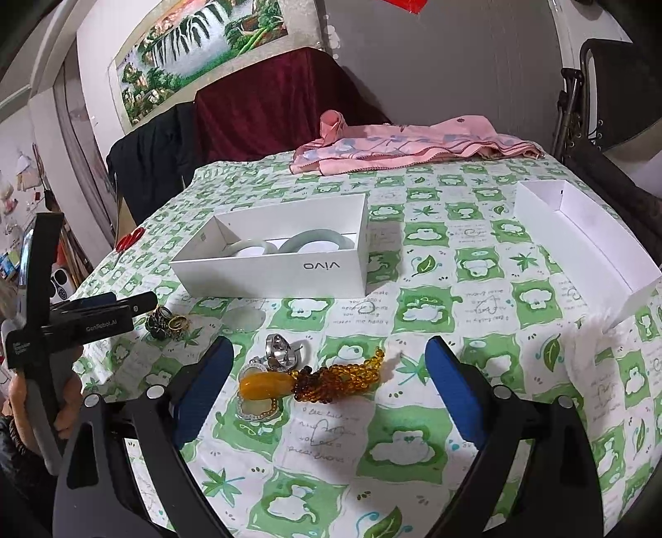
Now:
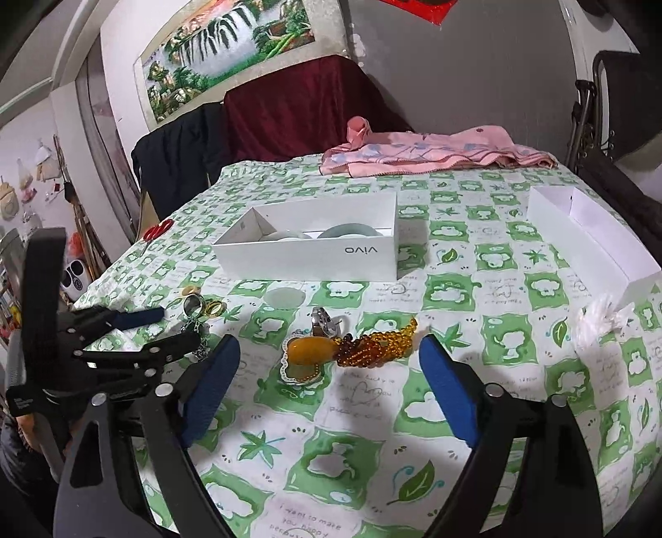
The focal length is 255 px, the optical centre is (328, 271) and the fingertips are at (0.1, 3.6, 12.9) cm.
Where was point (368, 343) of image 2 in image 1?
[327, 378]
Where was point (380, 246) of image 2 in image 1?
[342, 261]
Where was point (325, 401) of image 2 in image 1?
[284, 440]
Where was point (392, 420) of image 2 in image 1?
[355, 463]
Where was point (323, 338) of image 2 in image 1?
[278, 372]
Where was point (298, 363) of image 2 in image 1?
[253, 398]
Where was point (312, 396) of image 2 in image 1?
[270, 434]
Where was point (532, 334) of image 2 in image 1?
[520, 357]
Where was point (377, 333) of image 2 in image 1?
[337, 366]
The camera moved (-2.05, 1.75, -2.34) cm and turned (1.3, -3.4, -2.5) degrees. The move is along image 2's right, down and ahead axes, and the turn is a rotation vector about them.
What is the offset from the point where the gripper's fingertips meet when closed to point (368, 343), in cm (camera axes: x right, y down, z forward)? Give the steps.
Match in image 1: (327, 378)
Lens distortion: too large to triangulate
Estimated depth: about 15.7 cm
Right of the camera: about 2.5 cm
Down from the camera: about 4.6 cm
Offset = (right, down, depth) - fingertips = (2.5, 4.6, 15.7) - (0.1, 3.6, 12.9) = (2.4, 1.0, 2.8) cm
Would closing now pinch that exact spot? no
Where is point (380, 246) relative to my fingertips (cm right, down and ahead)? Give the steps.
Match in image 1: (342, 261)
Lens distortion: small
With the camera's turn undone = (342, 261) rotated by (-1.3, 3.4, 2.5) degrees = (358, 268)
Parallax in x = 358 - 380 = -22 px
Pixels from centre = 358 - 328 = 30 px
Depth = (focal length * move right - pixels from centre * move ahead) / parallax = (255 * (-2.05) - 30 * (-2.34)) / (-22) = (-522.75 - (-70.2)) / (-22) = -452.55 / (-22) = 20.6 cm
Right of the camera = (x - centre x) * depth / focal length = (380 - 328) * 20.6 / 255 = 4.2 cm
Down from the camera = (y - centre y) * depth / focal length = (246 - 271) * 20.6 / 255 = -2.0 cm
Offset = (right, down, depth) - fingertips = (4.2, -2.0, 20.6) - (0.1, 3.6, 12.9) = (4.1, -5.6, 7.7) cm
Would closing now pinch that exact spot? no
